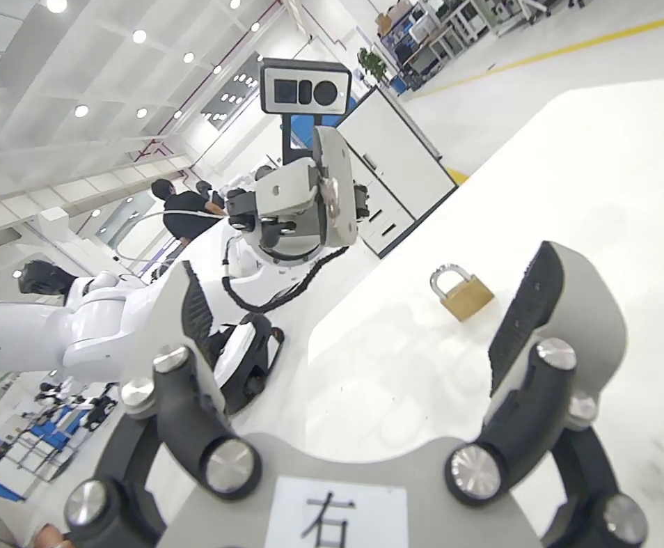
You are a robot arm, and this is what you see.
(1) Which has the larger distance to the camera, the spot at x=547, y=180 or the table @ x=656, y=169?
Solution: The spot at x=547, y=180 is further away.
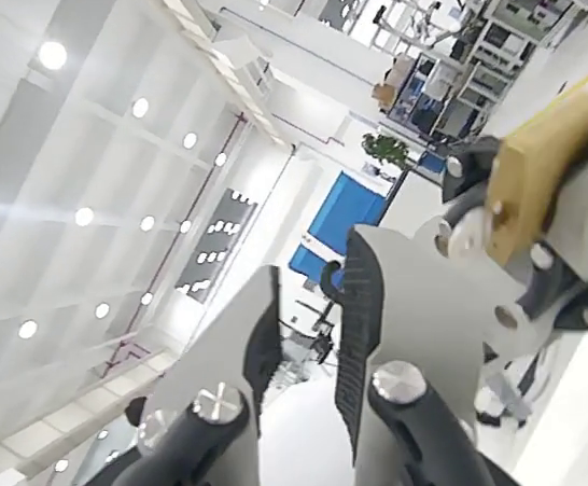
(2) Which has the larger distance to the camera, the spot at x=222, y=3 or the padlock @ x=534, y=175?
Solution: The spot at x=222, y=3 is further away.
